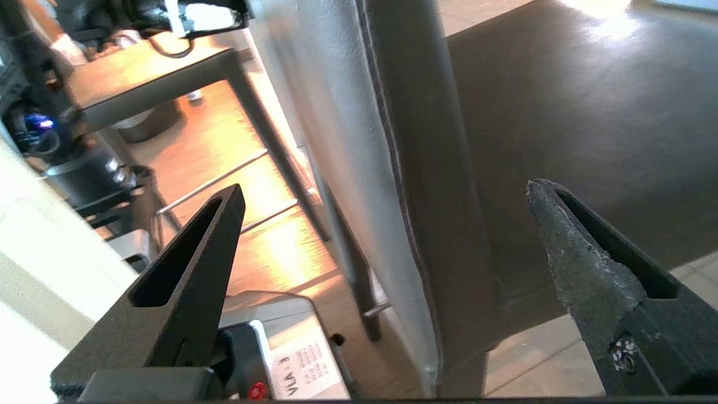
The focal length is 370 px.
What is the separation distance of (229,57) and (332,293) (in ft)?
1.870

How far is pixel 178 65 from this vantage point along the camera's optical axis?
2.286 ft

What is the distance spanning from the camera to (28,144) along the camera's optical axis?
0.456 meters

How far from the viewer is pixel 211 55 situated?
70.0 cm

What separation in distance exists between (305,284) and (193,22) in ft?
2.259

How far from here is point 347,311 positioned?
2.844ft

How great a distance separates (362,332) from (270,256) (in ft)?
1.240

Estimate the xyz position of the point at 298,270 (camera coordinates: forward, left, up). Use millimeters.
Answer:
(995, 162, -184)

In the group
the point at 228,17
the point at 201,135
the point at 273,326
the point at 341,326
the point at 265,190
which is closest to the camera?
the point at 228,17

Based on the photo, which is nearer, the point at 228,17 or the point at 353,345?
the point at 228,17

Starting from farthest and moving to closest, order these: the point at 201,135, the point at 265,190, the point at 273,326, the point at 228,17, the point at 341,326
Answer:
the point at 201,135 > the point at 265,190 > the point at 341,326 > the point at 273,326 > the point at 228,17

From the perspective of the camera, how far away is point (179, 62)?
705mm

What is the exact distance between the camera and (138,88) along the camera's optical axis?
2.249 feet

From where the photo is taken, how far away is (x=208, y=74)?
71.7cm

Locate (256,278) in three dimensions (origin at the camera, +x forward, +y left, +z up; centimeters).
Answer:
(101.1, 27.9, -20.7)

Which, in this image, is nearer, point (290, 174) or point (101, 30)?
point (101, 30)

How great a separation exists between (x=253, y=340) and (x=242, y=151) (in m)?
1.067

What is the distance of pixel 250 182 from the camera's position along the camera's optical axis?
136.4 cm

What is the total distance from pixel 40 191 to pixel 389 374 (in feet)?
2.095

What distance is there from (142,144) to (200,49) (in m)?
1.354

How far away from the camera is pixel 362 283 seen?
0.677m

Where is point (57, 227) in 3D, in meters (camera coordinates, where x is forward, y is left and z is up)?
(0.316, 0.258, -0.022)

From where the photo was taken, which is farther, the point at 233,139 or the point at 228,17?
the point at 233,139
